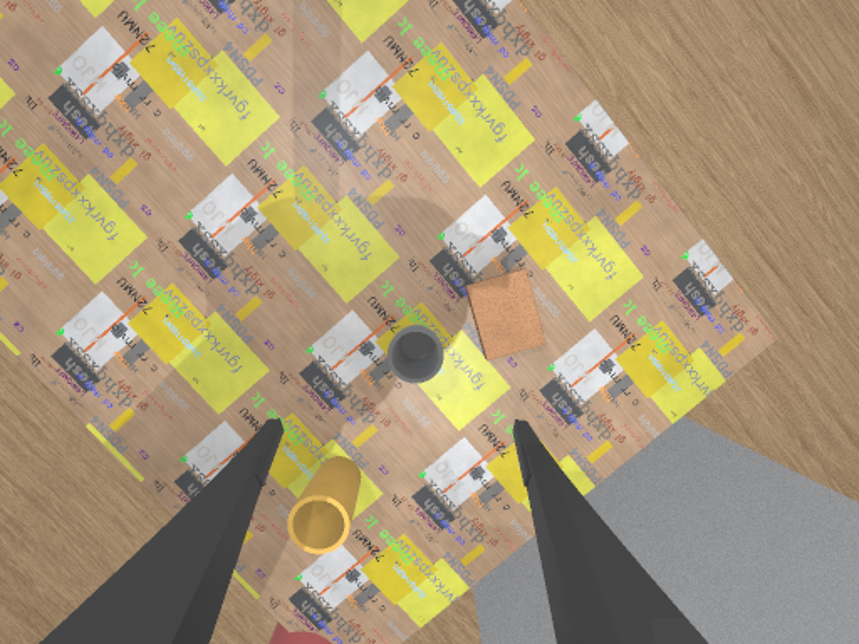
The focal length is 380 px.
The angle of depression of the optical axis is 85°.
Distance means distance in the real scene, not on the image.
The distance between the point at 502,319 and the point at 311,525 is 25.9 cm.
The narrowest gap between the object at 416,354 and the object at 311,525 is 11.3 cm.
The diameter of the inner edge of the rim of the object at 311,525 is 4.3 cm.
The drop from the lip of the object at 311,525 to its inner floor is 7.9 cm.
